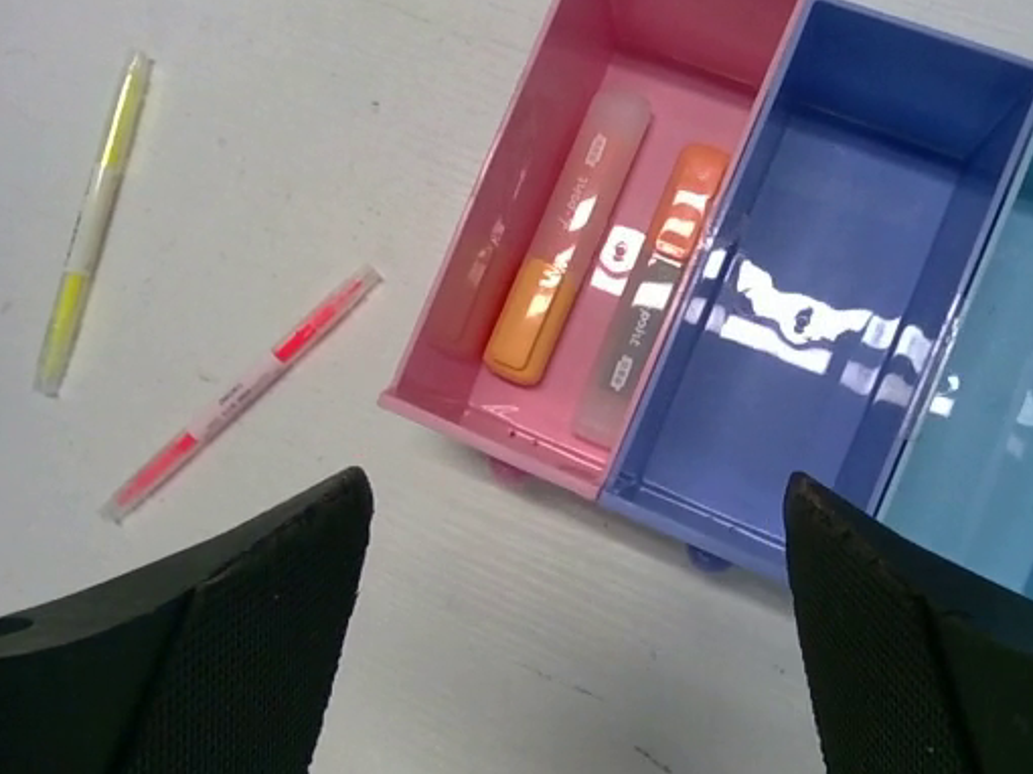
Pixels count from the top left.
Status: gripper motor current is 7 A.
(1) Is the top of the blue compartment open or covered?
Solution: It is open.
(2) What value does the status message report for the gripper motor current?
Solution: 7 A
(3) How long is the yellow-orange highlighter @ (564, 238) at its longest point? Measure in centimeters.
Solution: Around 11.9 cm
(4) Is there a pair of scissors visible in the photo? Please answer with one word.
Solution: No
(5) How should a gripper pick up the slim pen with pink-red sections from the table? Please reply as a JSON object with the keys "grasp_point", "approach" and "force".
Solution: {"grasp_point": "middle of the barrel", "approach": "from above, with the jaws closing across the narrow width", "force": "gentle"}
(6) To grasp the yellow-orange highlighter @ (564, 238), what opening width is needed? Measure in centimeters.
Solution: Around 2.2 cm
